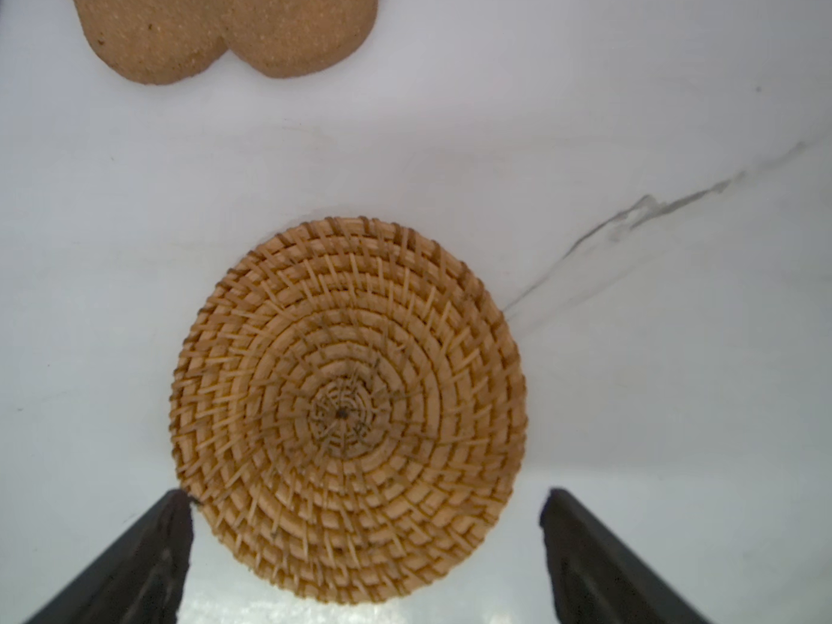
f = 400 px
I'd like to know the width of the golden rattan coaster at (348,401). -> 103 millimetres
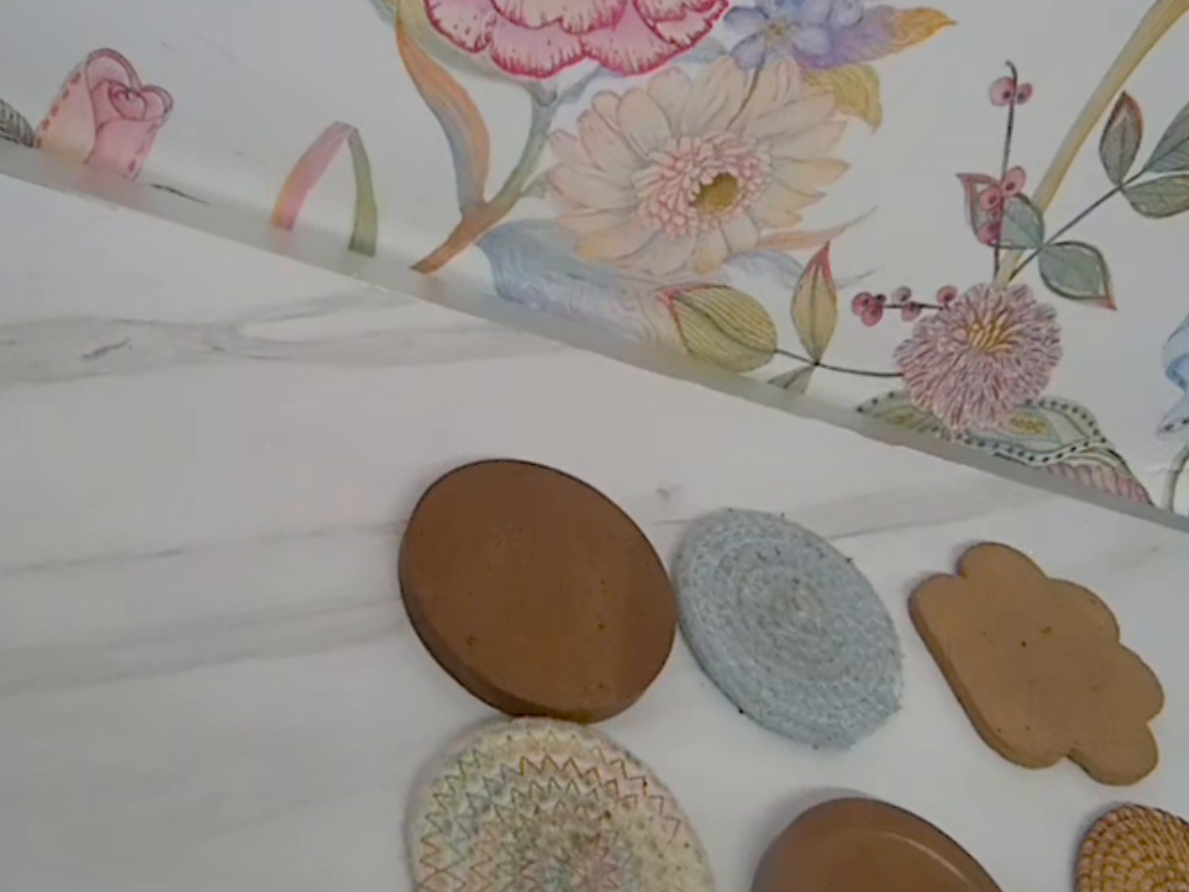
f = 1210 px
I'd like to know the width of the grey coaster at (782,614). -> 104 millimetres
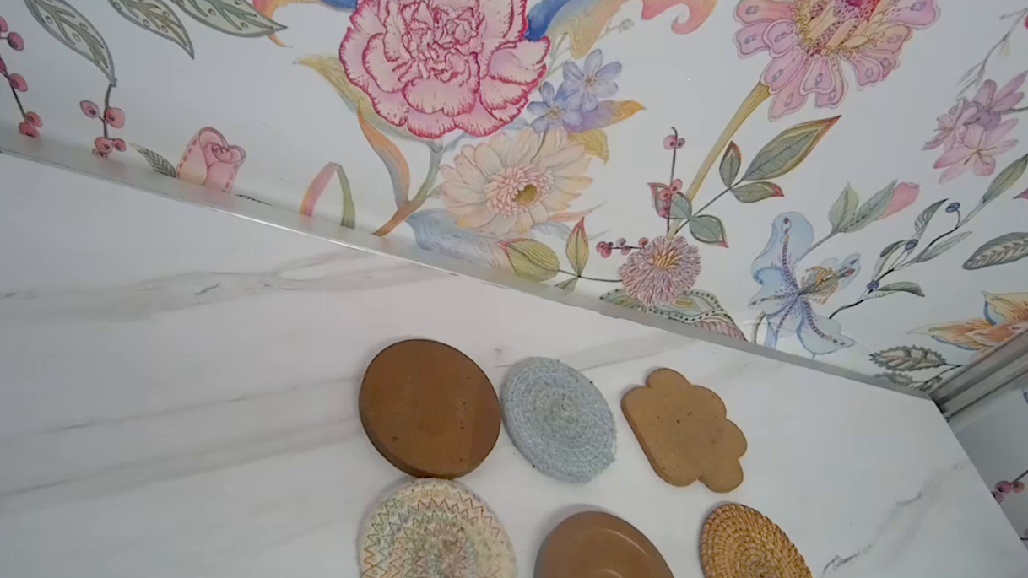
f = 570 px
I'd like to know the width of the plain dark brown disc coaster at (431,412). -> 106 millimetres
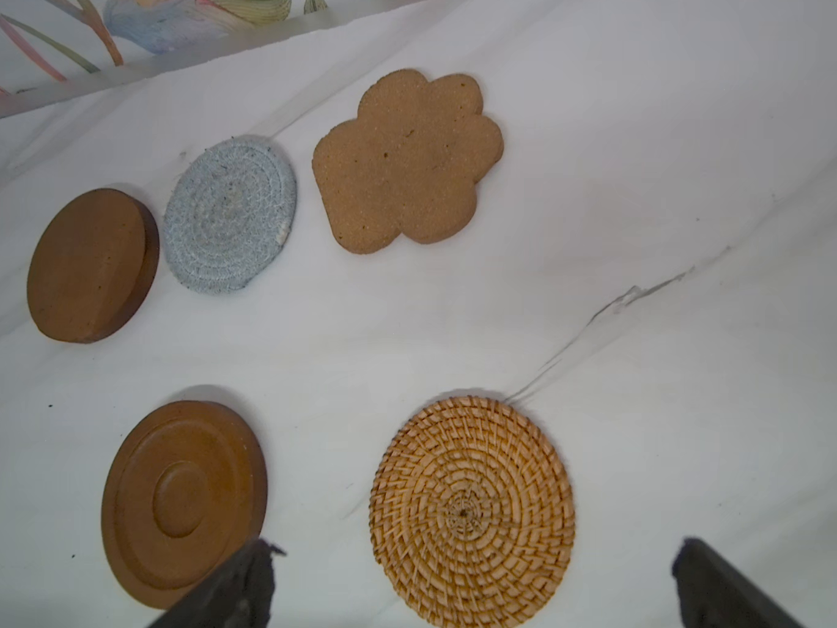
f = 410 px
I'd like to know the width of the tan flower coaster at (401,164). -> 121 millimetres
